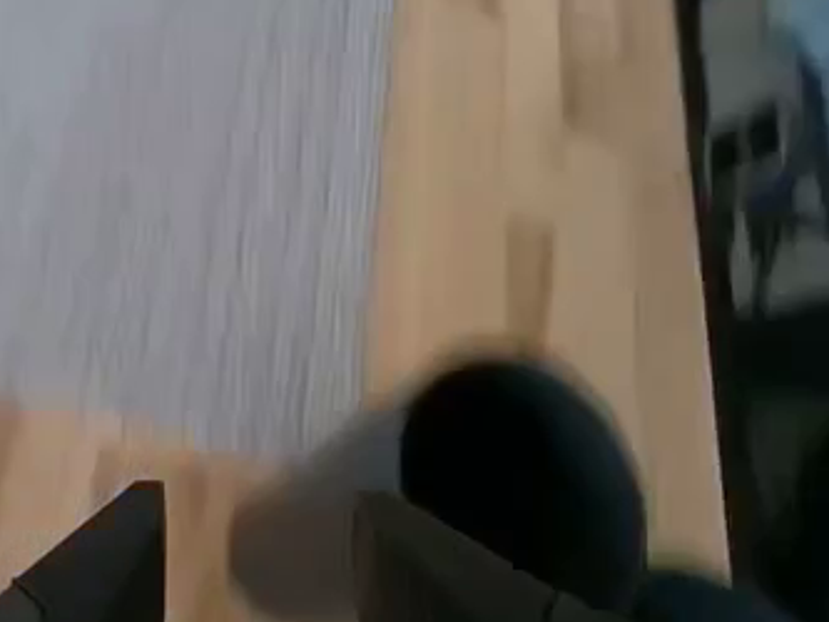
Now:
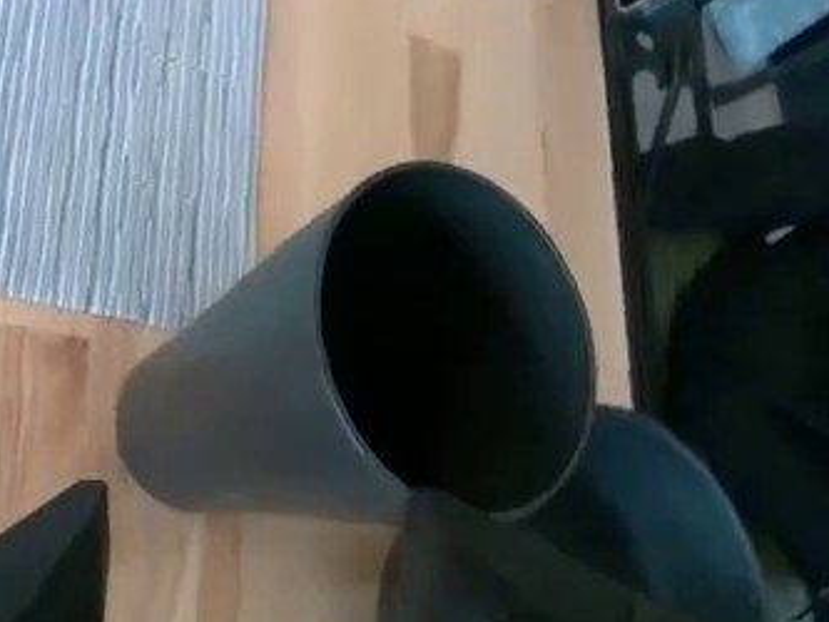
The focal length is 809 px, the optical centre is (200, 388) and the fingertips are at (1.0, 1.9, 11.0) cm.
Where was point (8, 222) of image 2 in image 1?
[148, 364]
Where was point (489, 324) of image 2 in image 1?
[554, 484]
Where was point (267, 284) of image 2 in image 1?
[360, 441]
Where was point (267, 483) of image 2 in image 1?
[348, 597]
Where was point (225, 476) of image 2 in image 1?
[317, 595]
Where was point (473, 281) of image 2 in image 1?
[540, 446]
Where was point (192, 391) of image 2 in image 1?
[297, 523]
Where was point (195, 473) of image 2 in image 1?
[293, 591]
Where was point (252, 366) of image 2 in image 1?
[349, 505]
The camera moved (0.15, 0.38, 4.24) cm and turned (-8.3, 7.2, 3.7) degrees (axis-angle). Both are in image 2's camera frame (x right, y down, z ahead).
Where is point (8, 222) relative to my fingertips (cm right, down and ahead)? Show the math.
Match in image 1: (148, 364)
Lens distortion: small
Corrected for the turn = (148, 364) rotated by (8.3, -7.2, -3.7) degrees = (38, 251)
Parallax in x = 38 - 8 = 30 px
Pixels from centre = 38 - 200 = -162 px
Depth = (focal length × move right - pixels from centre × move ahead) / parallax = (809 × 0.15 - (-162) × 4.24) / 30 = (121.35 - (-686.88)) / 30 = 808.23 / 30 = 26.9 cm
Right of the camera = (x - centre x) × depth / focal length = (8 - 200) × 26.9 / 809 = -6.4 cm
Down from the camera = (y - centre y) × depth / focal length = (222 - 388) × 26.9 / 809 = -5.5 cm
From the fingertips = (right, down, depth) - fingertips = (-6.4, -5.5, 26.9) - (1.0, 1.9, 11.0) = (-7.4, -7.4, 15.9) cm
Between the fingers? no
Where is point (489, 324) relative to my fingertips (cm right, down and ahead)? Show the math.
Match in image 1: (554, 484)
Lens distortion: small
Corrected for the turn = (554, 484) rotated by (8.3, -7.2, -3.7) degrees = (439, 346)
Parallax in x = 439 - 489 = -50 px
Pixels from centre = 439 - 200 = 239 px
Depth = (focal length × move right - pixels from centre × move ahead) / parallax = (809 × 0.15 - 239 × 4.24) / (-50) = (121.35 - 1013.36) / (-50) = -892.01 / (-50) = 17.8 cm
Right of the camera = (x - centre x) × depth / focal length = (489 - 200) × 17.8 / 809 = 6.4 cm
Down from the camera = (y - centre y) × depth / focal length = (324 - 388) × 17.8 / 809 = -1.4 cm
From the fingertips = (right, down, depth) - fingertips = (6.4, -1.4, 17.8) - (1.0, 1.9, 11.0) = (5.4, -3.3, 6.8) cm
Between the fingers? no
